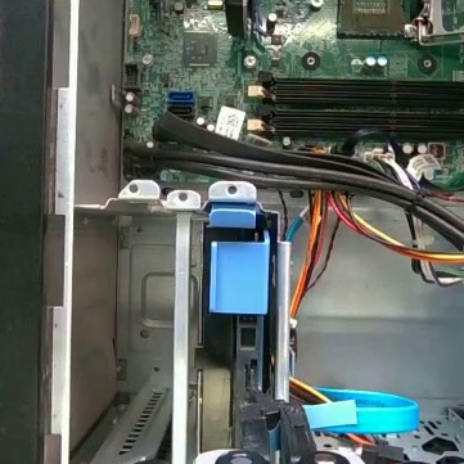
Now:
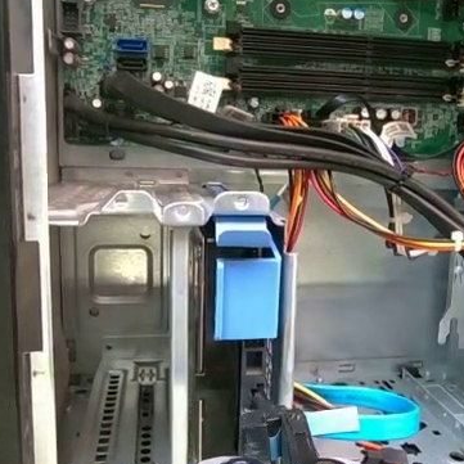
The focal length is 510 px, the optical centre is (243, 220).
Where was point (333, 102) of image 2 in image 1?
[355, 135]
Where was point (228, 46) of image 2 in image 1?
[260, 93]
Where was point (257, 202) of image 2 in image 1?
[246, 190]
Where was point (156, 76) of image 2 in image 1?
[199, 121]
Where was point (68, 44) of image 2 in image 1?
[129, 97]
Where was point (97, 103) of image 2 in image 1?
[150, 145]
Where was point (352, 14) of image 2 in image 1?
[376, 62]
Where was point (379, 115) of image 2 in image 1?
[406, 150]
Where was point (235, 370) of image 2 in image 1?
[231, 347]
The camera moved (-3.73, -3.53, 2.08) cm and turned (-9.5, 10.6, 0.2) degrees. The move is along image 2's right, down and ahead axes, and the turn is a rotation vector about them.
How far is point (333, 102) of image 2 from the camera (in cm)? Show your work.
Match in image 1: (355, 135)
Lens distortion: small
With the camera's turn undone = (355, 135) rotated by (9.5, -10.6, -0.2) degrees = (261, 47)
Parallax in x = 261 - 333 = -72 px
Pixels from centre = 261 - 243 = 18 px
Depth = (focal length * move right - pixels from centre * move ahead) / parallax = (510 * (-3.73) - 18 * 2.08) / (-72) = (-1902.3 - 37.44) / (-72) = -1939.74 / (-72) = 26.9 cm
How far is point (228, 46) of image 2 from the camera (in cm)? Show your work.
Match in image 1: (260, 93)
Lens distortion: small
With the camera's turn undone = (260, 93) rotated by (9.5, -10.6, -0.2) degrees = (162, -4)
Parallax in x = 162 - 228 = -66 px
Pixels from centre = 162 - 243 = -81 px
Depth = (focal length * move right - pixels from centre * move ahead) / parallax = (510 * (-3.73) - (-81) * 2.08) / (-66) = (-1902.3 - (-168.48)) / (-66) = -1733.82 / (-66) = 26.3 cm
